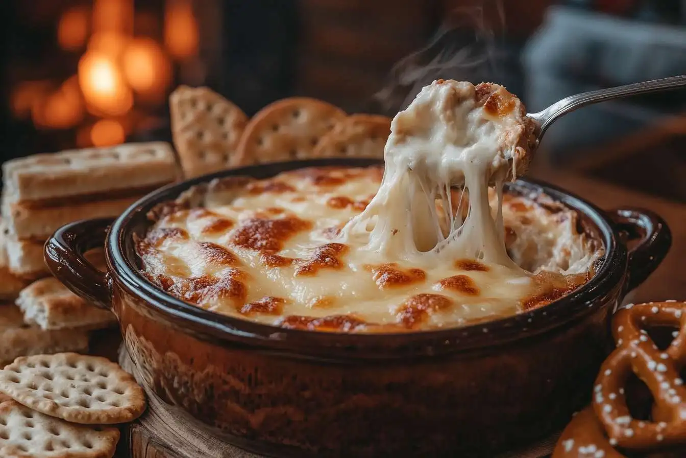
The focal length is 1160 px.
(1) Which has more distance from the camera: the cracker with holes located at x=286, y=131 or the bowl rim?
Solution: cracker with holes
(2) Tell me how far it is between the spot at x=277, y=248 and the bowl rim located at x=368, y=343. Report lengths in centimeters. Digits only.
Solution: 8.7
(3) the depth at the spot at x=397, y=351 in centimeters? Digits only.
Solution: 34.3
(4) Distance between the cracker with holes located at x=286, y=131 and the spot at x=564, y=252 please
Report lengths in centimeters. Digits only.
Solution: 16.6
(5) Quick one: depth of the spot at x=277, y=248 in centimeters? Digits only.
Solution: 41.9
